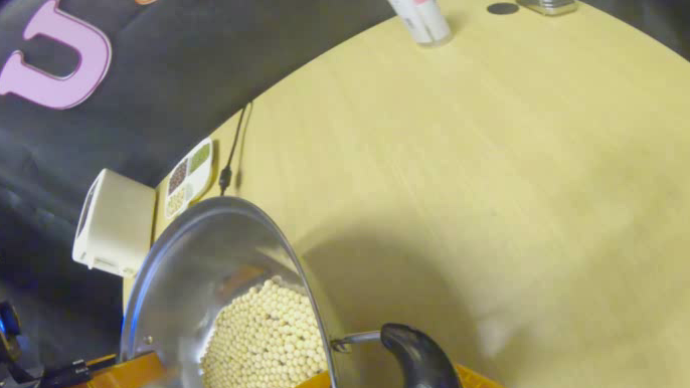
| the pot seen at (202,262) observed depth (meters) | 0.249 |
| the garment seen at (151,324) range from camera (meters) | Not in frame |
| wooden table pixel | (552,173) |
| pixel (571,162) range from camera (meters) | 0.253 |
